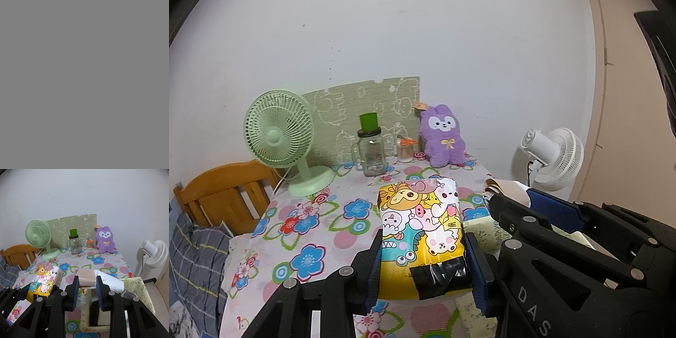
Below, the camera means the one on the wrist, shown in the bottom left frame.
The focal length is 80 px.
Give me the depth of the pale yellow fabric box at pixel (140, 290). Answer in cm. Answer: 19.6 centimeters
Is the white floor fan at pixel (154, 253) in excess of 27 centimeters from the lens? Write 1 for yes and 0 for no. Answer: 1
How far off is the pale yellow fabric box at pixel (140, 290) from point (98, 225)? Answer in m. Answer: 0.561 meters
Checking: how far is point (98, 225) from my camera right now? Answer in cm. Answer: 63.0 centimeters
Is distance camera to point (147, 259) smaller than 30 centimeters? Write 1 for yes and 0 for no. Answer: 0
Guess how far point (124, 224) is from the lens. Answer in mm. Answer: 613 millimeters
